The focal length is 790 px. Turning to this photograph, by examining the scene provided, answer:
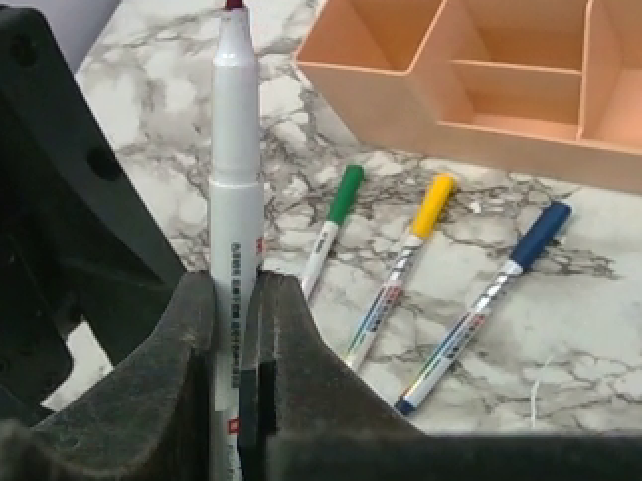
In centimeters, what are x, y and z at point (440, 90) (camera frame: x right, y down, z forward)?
(6.7, -8.4, 43.9)

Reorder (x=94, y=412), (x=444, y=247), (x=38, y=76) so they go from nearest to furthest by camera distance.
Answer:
1. (x=94, y=412)
2. (x=38, y=76)
3. (x=444, y=247)

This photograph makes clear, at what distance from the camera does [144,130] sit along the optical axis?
0.65m

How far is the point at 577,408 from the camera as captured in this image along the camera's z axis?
38.1 centimetres

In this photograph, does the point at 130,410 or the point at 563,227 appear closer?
the point at 130,410

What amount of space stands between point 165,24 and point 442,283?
406 mm

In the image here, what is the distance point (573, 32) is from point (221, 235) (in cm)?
33.4

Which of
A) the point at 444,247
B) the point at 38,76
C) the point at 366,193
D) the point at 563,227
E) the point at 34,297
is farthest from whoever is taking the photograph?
the point at 366,193

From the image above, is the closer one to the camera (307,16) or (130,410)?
(130,410)

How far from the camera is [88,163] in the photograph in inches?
7.41

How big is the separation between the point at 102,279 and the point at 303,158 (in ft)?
1.19

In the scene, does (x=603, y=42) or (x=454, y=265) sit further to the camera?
(x=454, y=265)

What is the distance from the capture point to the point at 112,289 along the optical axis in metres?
0.19

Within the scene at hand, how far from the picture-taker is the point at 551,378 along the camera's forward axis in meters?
0.39

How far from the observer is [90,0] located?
0.78 metres

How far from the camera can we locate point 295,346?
0.10 metres

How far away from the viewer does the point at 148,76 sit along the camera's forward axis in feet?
2.25

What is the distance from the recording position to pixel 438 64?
431mm

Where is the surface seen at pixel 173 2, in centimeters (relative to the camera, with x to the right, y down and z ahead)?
(-13.9, -22.5, 72.3)

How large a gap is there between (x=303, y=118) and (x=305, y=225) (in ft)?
0.31

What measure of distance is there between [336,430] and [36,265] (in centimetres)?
14.7

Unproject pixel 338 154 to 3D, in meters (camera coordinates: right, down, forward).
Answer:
(0.012, -0.059, 0.530)

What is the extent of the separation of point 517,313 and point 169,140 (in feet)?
1.08
